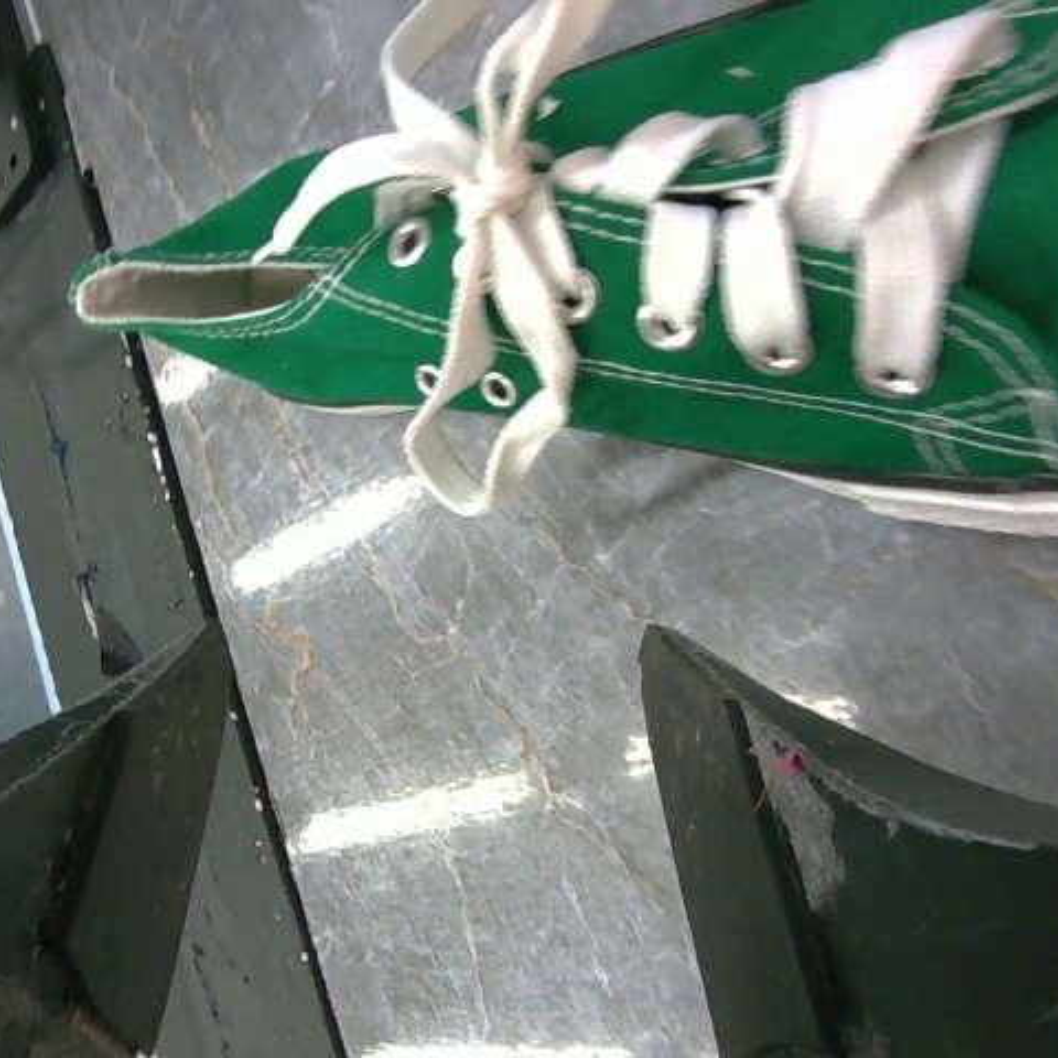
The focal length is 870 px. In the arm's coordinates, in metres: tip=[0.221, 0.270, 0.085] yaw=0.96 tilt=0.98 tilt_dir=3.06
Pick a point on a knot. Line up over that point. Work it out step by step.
Knot: at (497, 186)
Where the gripper would land: (623, 599)
Gap right in the picture ≈ 0.012 m, after correcting for the viewing angle (in raw pixels, the point is left of the landing spot)
Gap up in the picture ≈ 0.077 m
Picture right, in the arm's axes = (cos(yaw), sin(yaw)) = (cos(0.96), sin(0.96)) = (0.574, 0.819)
Picture up, in the arm's axes = (-sin(yaw), cos(yaw)) = (-0.819, 0.574)
Move = gap right × picture right + gap up × picture up = 0.012 × (0.574, 0.819) + 0.077 × (-0.819, 0.574) = (-0.056, 0.054) m
New position = tip + move = (0.221, 0.270) + (-0.056, 0.054) = (0.165, 0.324) m
Length of the move = √((-0.056)² + 0.054²) = 0.078 m
Lined up to begin with (within 0.02 m)? 0.078 ≥ 0.02, so no
